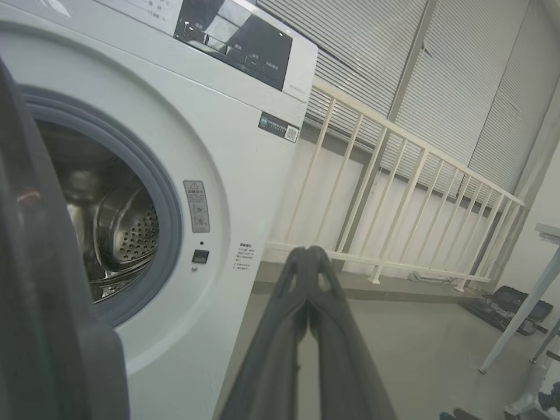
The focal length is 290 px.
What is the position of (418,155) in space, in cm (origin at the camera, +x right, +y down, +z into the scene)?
(74.1, -29.1, 147.9)

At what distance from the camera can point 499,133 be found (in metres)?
1.713

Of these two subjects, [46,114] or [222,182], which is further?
[222,182]

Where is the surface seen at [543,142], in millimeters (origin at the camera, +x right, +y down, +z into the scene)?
(1900, -491, 1847)

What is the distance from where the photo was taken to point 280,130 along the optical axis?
1.443 ft

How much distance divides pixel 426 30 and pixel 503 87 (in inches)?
28.46

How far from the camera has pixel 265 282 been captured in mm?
1321

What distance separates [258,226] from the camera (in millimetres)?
469

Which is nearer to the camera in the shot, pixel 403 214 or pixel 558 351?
pixel 558 351

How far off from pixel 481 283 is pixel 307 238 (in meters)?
1.473

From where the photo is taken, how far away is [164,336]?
47.9 cm

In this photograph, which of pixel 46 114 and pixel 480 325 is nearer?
pixel 46 114

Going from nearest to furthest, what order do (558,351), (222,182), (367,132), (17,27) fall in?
(17,27) < (222,182) < (558,351) < (367,132)

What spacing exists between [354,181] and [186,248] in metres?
1.147

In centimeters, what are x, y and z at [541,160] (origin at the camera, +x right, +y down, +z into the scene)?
(189.0, -36.1, 186.7)

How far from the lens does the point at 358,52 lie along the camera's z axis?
4.172 feet

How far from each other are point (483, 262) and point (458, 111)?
3.635 feet

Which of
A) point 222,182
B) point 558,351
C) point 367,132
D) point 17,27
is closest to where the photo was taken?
point 17,27

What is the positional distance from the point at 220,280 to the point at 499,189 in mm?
1884

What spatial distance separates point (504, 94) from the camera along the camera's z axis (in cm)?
163.9

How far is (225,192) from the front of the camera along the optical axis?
1.430 ft

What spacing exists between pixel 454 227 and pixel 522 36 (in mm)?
1255

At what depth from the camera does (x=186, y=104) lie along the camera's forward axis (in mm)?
380
